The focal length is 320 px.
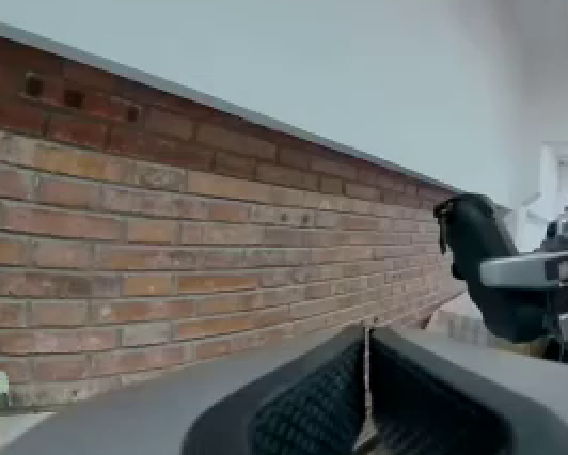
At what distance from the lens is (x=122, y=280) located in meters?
0.690

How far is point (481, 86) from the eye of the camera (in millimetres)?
1546

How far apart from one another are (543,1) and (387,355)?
3118 millimetres

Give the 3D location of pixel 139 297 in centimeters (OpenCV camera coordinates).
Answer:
(-32.0, 15.9, 71.8)

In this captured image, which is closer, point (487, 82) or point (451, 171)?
point (451, 171)

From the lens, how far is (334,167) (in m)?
1.055

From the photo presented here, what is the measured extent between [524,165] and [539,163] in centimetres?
15.6

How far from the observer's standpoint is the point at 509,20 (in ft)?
6.432

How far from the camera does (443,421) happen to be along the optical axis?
0.237ft

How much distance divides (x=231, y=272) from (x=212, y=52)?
53.5 cm

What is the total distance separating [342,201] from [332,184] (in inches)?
3.41

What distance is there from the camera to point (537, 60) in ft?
6.997

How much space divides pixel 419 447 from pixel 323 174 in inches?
38.52

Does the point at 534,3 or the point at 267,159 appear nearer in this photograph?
the point at 267,159

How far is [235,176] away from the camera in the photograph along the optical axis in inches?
32.47

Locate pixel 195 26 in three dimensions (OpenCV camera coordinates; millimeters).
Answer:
(-179, -363, 533)

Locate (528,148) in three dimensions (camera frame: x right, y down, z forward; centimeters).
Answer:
(226.1, -68.5, 239.4)

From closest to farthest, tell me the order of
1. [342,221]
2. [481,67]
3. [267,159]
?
1. [267,159]
2. [342,221]
3. [481,67]

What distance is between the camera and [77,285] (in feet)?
2.068

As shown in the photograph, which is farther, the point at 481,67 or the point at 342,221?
the point at 481,67

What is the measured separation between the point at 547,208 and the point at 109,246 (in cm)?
482.6

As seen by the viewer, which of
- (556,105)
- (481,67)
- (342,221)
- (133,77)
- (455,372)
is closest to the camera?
(455,372)

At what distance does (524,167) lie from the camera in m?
2.480
